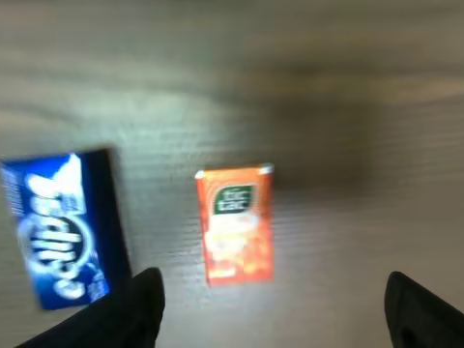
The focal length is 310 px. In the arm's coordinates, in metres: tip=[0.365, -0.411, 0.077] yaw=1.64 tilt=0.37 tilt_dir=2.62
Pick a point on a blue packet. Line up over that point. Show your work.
Blue packet: pixel (62, 232)
Spot straight below the gripper: (249, 224)
Gap right in the picture ≈ -0.088 m
Gap up in the picture ≈ 0.000 m
Picture right, in the arm's axes = (cos(yaw), sin(yaw)) = (cos(1.64), sin(1.64)) = (-0.069, 0.998)
Picture up, in the arm's axes = (-sin(yaw), cos(yaw)) = (-0.998, -0.069)
Move = gap right × picture right + gap up × picture up = -0.088 × (-0.069, 0.998) + 0.000 × (-0.998, -0.069) = (0.006, -0.088) m
New position = tip + move = (0.365, -0.411) + (0.006, -0.088) = (0.371, -0.499) m
Length of the move = √(0.006² + (-0.088)²) = 0.088 m
Lined up before moving (within 0.02 m)? 0.088 ≥ 0.02, so no
